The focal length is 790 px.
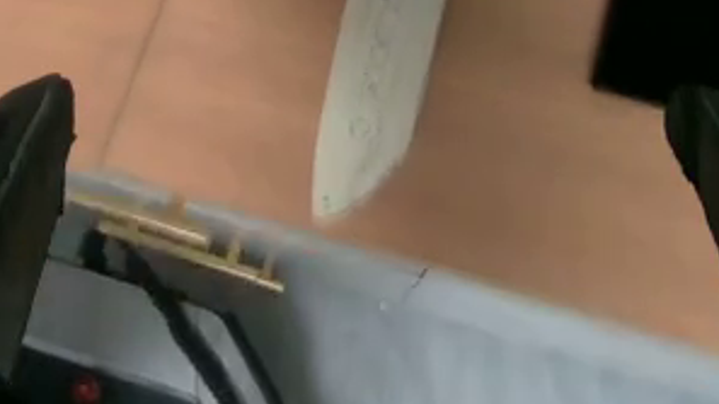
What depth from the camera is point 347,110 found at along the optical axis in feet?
1.060

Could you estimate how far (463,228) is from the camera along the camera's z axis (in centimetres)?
32.7

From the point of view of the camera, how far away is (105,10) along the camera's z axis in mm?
341

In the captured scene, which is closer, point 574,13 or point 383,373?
point 574,13

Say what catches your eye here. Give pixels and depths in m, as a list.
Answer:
- knife (393,27): 0.333 m

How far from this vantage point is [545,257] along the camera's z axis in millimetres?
326

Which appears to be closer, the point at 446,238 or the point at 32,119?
the point at 32,119

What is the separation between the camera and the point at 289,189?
1.077 feet

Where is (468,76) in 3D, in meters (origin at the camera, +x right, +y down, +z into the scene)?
(0.046, -0.054, 0.337)

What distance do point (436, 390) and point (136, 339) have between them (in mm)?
416

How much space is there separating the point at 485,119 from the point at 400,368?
2.575 ft

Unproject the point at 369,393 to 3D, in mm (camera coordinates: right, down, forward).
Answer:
(10, 250, 1079)

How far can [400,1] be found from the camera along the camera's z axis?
13.22 inches

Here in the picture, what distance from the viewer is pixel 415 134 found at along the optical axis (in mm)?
333

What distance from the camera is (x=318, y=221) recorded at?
12.82 inches

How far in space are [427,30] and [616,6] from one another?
0.083 metres

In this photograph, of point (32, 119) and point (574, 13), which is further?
point (574, 13)

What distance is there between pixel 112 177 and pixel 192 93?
49mm
